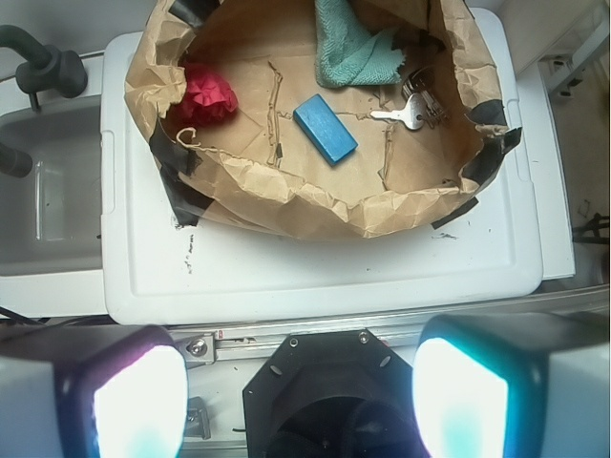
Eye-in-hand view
Query: What is the depth value of the blue block @ (325, 129)?
Result: 11.2 in.
Query: Length of the straight line joining the blue block @ (325, 129) and the spot at (152, 109)?
Result: 6.0 in.
Query: Can you estimate how far the spot at (43, 80) is from the spot at (27, 257)?
Result: 6.9 in.
Query: Answer this for the image: the spot at (152, 109) closer to the camera than the spot at (217, 385)?
Result: Yes.
Query: What's the camera depth reading for the spot at (43, 80)?
Result: 10.9 in.
Query: Give the 3D distance separating the spot at (158, 197) and the spot at (378, 173).
Result: 8.2 in.
